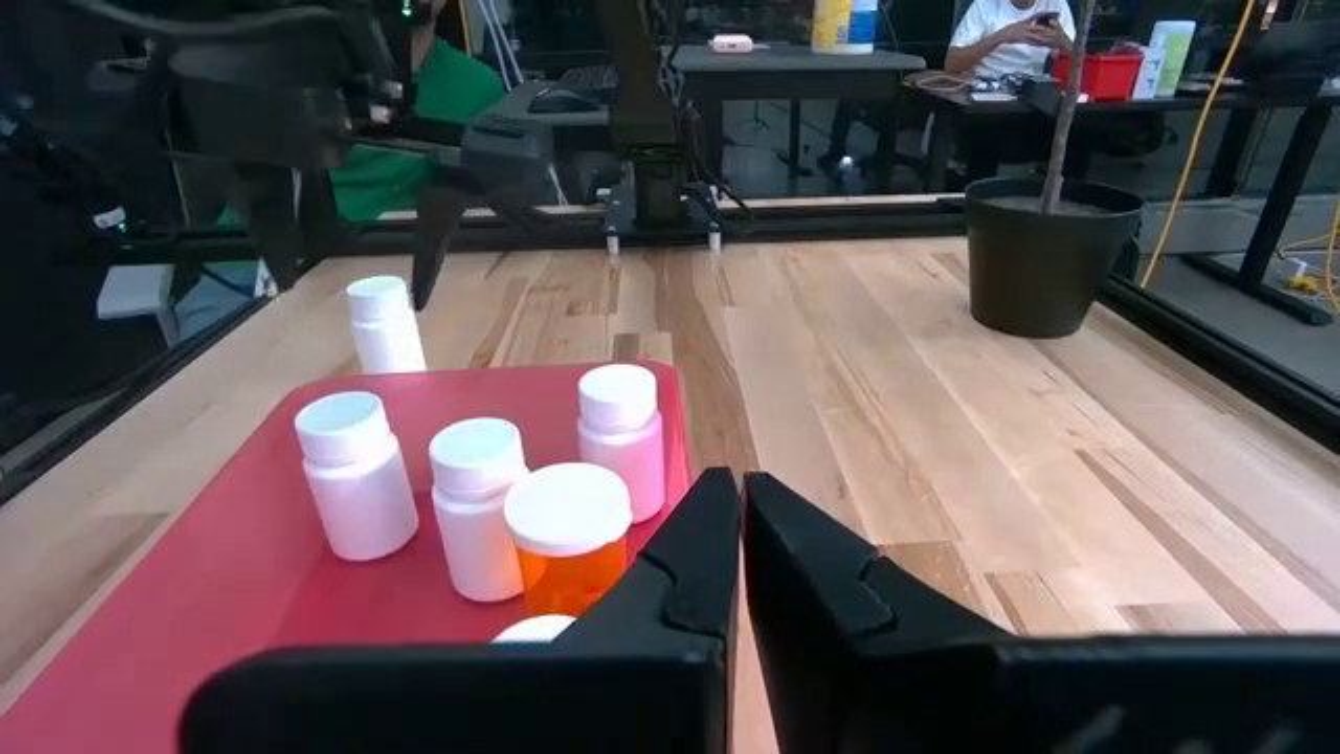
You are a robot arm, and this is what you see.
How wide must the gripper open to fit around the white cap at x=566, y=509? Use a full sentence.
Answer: To fit around the white cap at x=566, y=509, the fingers should spread 4.4 cm.
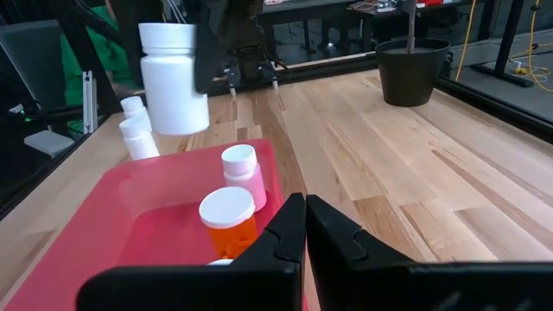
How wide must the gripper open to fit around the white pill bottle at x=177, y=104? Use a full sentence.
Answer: To fit around the white pill bottle at x=177, y=104, the fingers should spread 3.2 cm.
